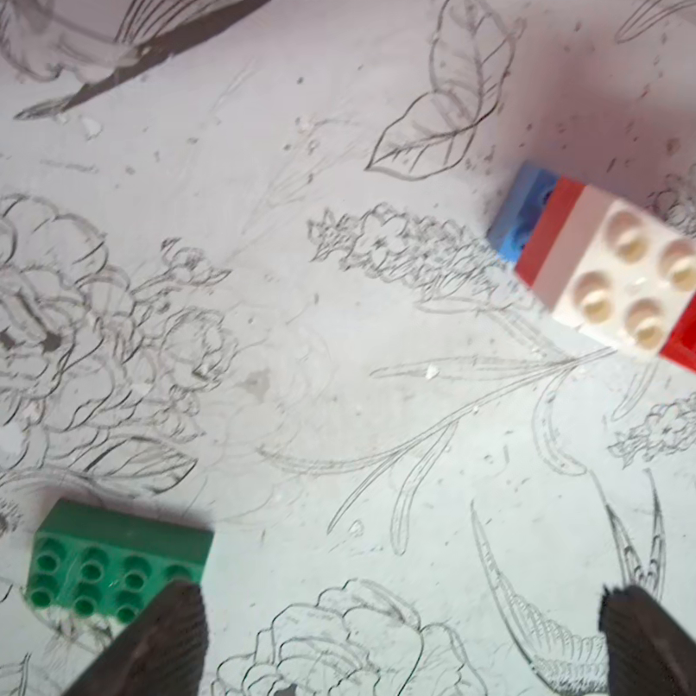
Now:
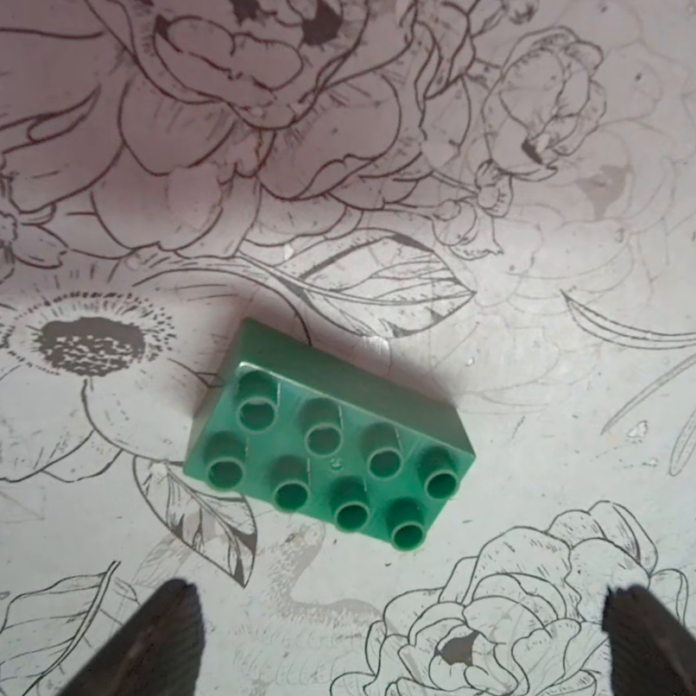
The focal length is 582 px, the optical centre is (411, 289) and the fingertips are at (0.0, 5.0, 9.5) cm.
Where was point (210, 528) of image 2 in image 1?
[79, 627]
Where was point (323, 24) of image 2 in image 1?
[51, 341]
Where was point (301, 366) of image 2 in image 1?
[83, 526]
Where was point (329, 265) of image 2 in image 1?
[99, 461]
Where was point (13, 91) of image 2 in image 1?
out of view
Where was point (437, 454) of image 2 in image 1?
[176, 568]
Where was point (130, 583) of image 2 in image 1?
[40, 667]
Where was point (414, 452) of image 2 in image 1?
[160, 569]
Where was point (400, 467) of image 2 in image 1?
[145, 581]
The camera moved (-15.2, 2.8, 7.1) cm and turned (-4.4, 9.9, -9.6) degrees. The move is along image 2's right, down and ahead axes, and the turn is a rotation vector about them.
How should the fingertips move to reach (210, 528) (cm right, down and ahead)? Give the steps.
Same point in image 1: (79, 627)
Lens distortion: small
With the camera's turn undone = (79, 627) rotated by (4.4, -9.9, 9.6) degrees = (-109, 536)
Parallax in x = -109 − 210 = -319 px
Pixels from centre = -109 − 411 = -520 px
Depth = (focal length × move right − pixels from centre × move ahead) / parallax = (582 × (-15.2) − (-520) × 7.1) / (-319) = (-8846.4 − (-3692)) / (-319) = -5154.4 / (-319) = 16.2 cm
Right of the camera ≈ -5.6 cm
Down from the camera ≈ 6.2 cm
Offset = (right, down, depth) − fingertips = (-5.6, 6.2, 16.2) − (0.0, 5.0, 9.5) = (-5.6, 1.2, 6.7) cm
Is that point where the fingertips would close? no
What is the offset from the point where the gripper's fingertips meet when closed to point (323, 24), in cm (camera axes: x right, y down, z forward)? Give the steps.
Same point in image 1: (51, 341)
Lens distortion: small
With the camera's turn undone = (51, 341) rotated by (4.4, -9.9, 9.6) degrees = (-106, 222)
Parallax in x = -106 − 323 = -429 px
Pixels from centre = -106 − 411 = -517 px
Depth = (focal length × move right − pixels from centre × move ahead) / parallax = (582 × (-15.2) − (-517) × 7.1) / (-429) = (-8846.4 − (-3670.7)) / (-429) = -5175.7 / (-429) = 12.1 cm
Right of the camera ≈ -1.8 cm
Down from the camera ≈ -5.2 cm
Offset = (right, down, depth) − fingertips = (-1.8, -5.2, 12.1) − (0.0, 5.0, 9.5) = (-1.8, -10.2, 2.6) cm
Is that point where the fingertips would close? no
